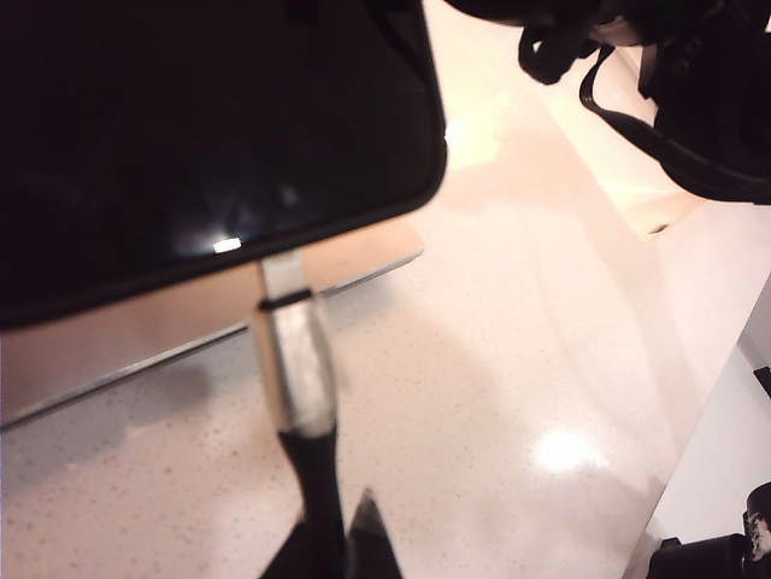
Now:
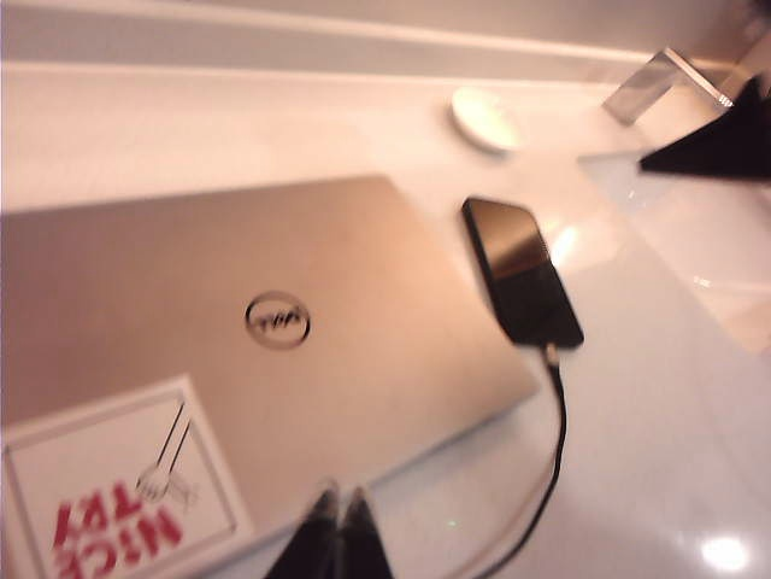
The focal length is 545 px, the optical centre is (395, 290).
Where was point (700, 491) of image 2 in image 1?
[595, 383]
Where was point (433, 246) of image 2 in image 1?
hidden
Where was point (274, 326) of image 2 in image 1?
out of view
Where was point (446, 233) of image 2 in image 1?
hidden
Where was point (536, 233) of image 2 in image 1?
hidden
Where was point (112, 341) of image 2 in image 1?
out of view
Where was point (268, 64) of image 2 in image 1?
out of view
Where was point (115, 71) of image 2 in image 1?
out of view
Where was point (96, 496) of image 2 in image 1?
out of view
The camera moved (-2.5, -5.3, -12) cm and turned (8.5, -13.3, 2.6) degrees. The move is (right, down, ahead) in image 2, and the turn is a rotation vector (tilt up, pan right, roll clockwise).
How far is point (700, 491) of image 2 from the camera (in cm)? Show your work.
In image 1: (595, 383)
Lens distortion: small
Without the rotation = (595, 383) rotated by (-8.5, 13.3, -2.6) degrees = (774, 473)
Shift in x = 774 - 700 = 74 px
Pixels from centre = 774 - 395 = 379 px
Depth = (focal length * move right - pixels from centre * move ahead) / shift = (545 * (-2.5) - 379 * (-12)) / 74 = (-1362.5 - (-4548)) / 74 = 3185.5 / 74 = 43.0 cm
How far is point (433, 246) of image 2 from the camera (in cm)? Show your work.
In image 1: hidden, so can't triangulate
Depth ≈ 44.3 cm
